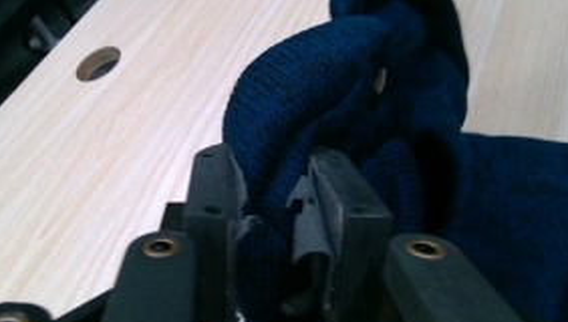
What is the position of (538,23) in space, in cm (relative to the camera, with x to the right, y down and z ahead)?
(16.8, -9.2, 31.1)

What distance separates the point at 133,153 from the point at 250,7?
18.2 centimetres

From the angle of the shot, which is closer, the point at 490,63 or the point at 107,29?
the point at 490,63

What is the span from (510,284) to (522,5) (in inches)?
8.35

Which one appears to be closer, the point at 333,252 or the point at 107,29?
the point at 333,252

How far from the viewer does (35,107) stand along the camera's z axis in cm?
39.3

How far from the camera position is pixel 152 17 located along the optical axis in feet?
1.44

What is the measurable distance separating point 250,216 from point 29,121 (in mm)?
374

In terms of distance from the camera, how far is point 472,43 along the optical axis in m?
0.31

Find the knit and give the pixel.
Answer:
[325, 99]

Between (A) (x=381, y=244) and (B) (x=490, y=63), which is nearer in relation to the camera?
(A) (x=381, y=244)

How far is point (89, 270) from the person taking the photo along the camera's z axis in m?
0.27

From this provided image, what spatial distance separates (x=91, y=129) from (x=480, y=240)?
29.5 centimetres

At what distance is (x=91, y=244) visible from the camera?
11.03 inches

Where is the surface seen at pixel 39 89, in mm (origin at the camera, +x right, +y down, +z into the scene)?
(-246, -72, 410)

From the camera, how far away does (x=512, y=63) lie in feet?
0.97

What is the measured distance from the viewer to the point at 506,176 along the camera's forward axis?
0.24 metres

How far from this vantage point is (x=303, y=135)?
0.10 metres
